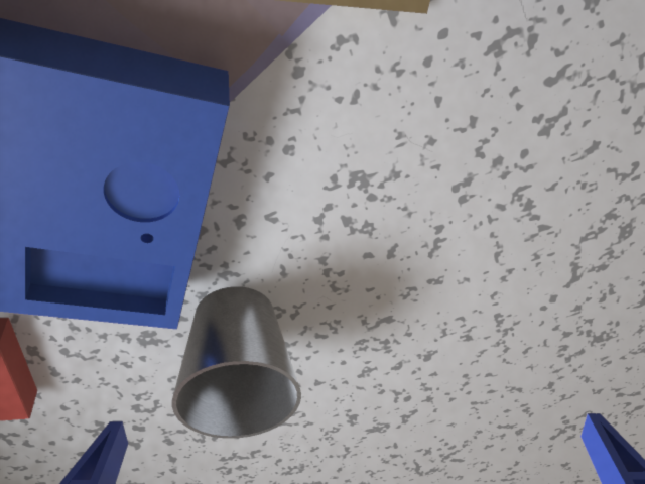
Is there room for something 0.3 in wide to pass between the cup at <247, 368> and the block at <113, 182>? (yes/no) Yes.
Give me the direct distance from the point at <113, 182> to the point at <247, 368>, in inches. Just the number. 7.8
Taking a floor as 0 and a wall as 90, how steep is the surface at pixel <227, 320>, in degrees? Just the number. 81
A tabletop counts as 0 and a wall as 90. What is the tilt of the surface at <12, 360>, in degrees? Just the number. 90
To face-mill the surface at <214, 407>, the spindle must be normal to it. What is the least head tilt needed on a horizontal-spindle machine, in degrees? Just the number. 10
